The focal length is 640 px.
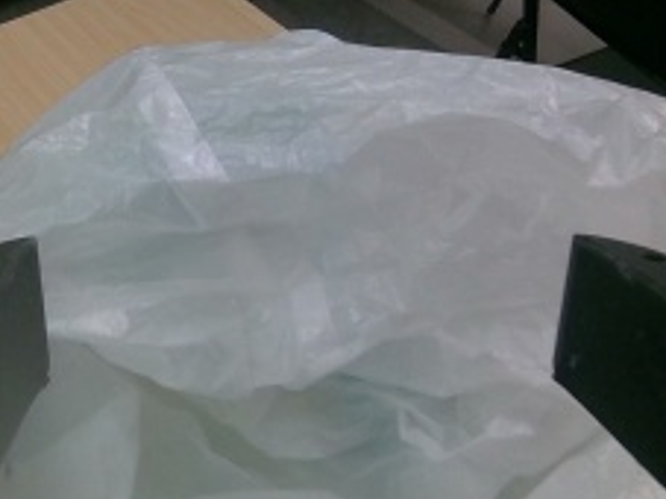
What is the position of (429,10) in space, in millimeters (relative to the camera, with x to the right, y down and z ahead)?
(271, -688, 1863)

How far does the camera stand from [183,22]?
655 mm

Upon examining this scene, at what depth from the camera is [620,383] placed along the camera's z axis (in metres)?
0.094

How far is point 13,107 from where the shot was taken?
21.36 inches

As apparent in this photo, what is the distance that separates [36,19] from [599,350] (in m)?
0.675

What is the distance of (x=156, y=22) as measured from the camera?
0.648 metres

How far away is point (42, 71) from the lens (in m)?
0.576

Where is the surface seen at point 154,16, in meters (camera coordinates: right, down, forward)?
(-0.191, -0.250, 0.654)

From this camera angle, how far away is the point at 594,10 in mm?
859

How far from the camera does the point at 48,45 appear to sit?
0.599m

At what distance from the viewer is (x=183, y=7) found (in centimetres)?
67.2

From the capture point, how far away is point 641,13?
794mm

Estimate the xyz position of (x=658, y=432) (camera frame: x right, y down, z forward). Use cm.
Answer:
(4.1, 2.3, 8.8)

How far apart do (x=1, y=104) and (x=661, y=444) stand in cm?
59.0
